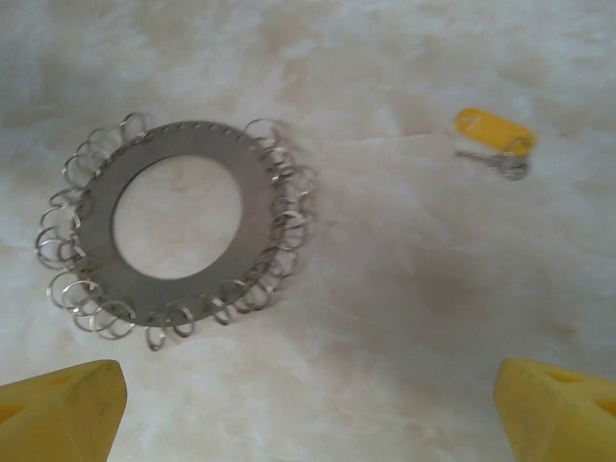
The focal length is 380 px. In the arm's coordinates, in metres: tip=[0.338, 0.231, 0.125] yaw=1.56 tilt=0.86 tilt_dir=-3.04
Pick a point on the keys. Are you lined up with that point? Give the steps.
Keys: at (495, 135)
Spot straight below the gripper: (336, 387)
Offset right in the picture ≈ 0.102 m
Offset up in the picture ≈ 0.143 m
Picture right, in the arm's axes = (cos(yaw), sin(yaw)) = (cos(1.56), sin(1.56)) = (0.011, 1.000)
Picture up, in the arm's axes = (-sin(yaw), cos(yaw)) = (-1.000, 0.011)
Move = offset right · picture right + offset up · picture up = 0.102 · (0.011, 1.000) + 0.143 · (-1.000, 0.011) = (-0.142, 0.104) m
Goal = tip + move = (0.338, 0.231) + (-0.142, 0.104) = (0.196, 0.335) m
Length of the move = √((-0.142)² + 0.104²) = 0.176 m
Lined up (within 0.02 m)? 0.176 ≥ 0.02, so no
